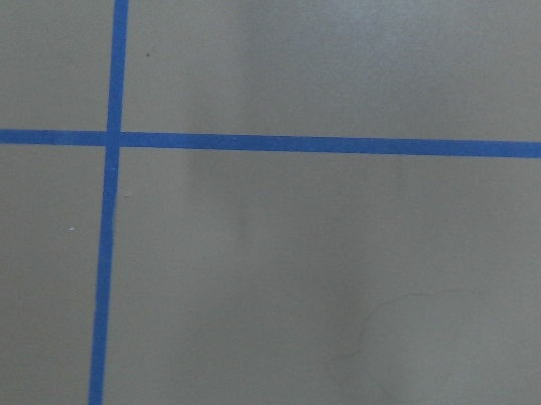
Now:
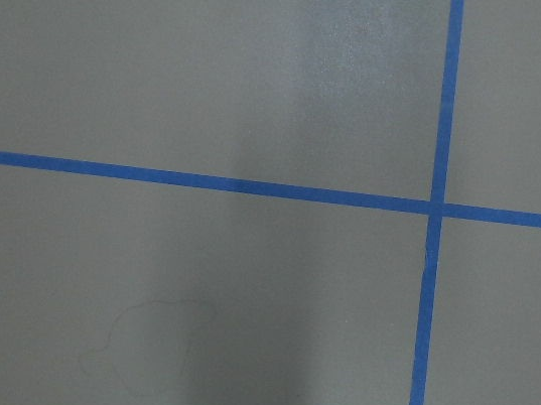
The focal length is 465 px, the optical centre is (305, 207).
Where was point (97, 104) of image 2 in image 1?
[311, 65]
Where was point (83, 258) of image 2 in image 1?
[319, 251]
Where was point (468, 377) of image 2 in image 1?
out of view
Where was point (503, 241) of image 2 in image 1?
out of view
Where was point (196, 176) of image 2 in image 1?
[446, 142]
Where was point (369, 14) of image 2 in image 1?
out of view
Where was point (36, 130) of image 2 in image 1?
[242, 105]
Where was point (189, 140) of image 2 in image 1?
[432, 99]
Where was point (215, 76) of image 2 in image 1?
[454, 16]
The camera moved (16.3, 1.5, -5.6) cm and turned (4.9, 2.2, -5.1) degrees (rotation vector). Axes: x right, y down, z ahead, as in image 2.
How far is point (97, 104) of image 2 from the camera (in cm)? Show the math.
Match in image 1: (311, 65)
Lens distortion: small
Without the rotation = (311, 65) rotated by (-4.9, -2.2, 5.1) degrees = (304, 108)
Disparity in x = 304 - 97 = 207 px
Pixels from centre = 304 - 305 = -1 px
Depth = (focal length · move right - pixels from centre · move ahead) / disparity = (465 · 16.3 - (-1) · (-5.6)) / 207 = (7579.5 - 5.6) / 207 = 7573.9 / 207 = 36.6 cm
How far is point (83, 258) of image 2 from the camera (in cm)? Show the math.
Match in image 1: (319, 251)
Lens distortion: small
Without the rotation = (319, 251) rotated by (-4.9, -2.2, 5.1) degrees = (295, 292)
Disparity in x = 295 - 83 = 212 px
Pixels from centre = 295 - 305 = -10 px
Depth = (focal length · move right - pixels from centre · move ahead) / disparity = (465 · 16.3 - (-10) · (-5.6)) / 212 = (7579.5 - 56) / 212 = 7523.5 / 212 = 35.5 cm
